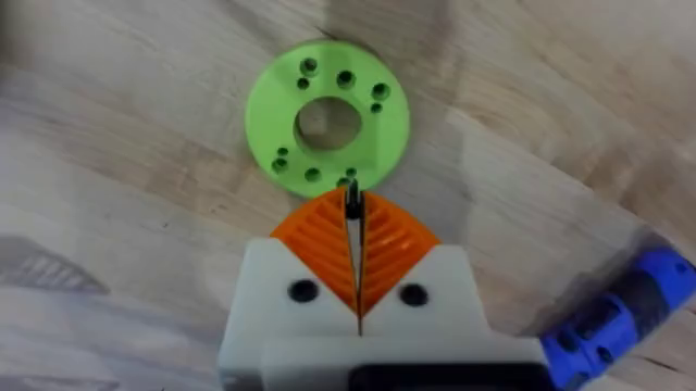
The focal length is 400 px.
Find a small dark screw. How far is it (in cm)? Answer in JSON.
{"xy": [302, 291], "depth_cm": 14.5}
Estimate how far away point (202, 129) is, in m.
0.23
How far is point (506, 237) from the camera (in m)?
0.28
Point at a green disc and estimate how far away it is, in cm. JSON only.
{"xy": [327, 68], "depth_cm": 19.7}
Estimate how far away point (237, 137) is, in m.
0.23
